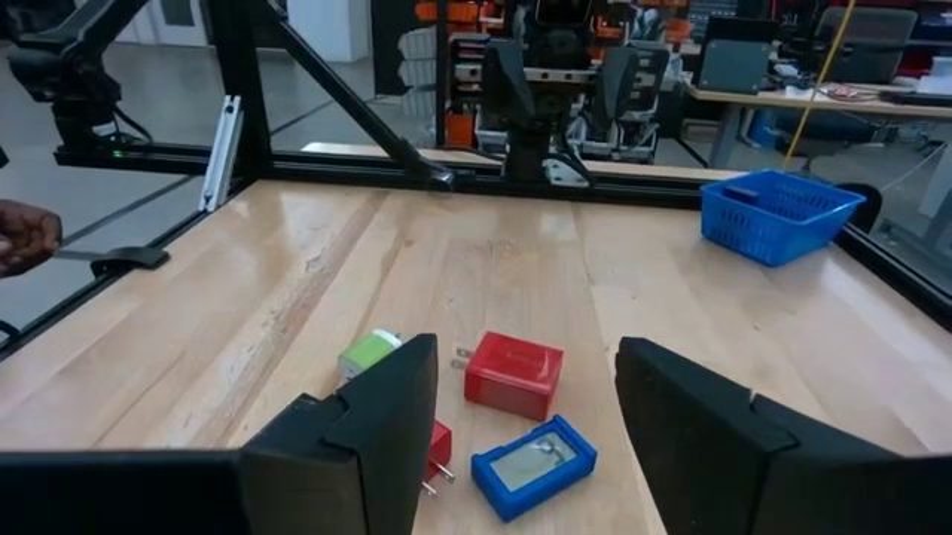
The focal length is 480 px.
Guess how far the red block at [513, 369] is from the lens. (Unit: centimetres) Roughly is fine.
Approximately 31 centimetres.
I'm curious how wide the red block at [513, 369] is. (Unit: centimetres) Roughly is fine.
Roughly 6 centimetres.
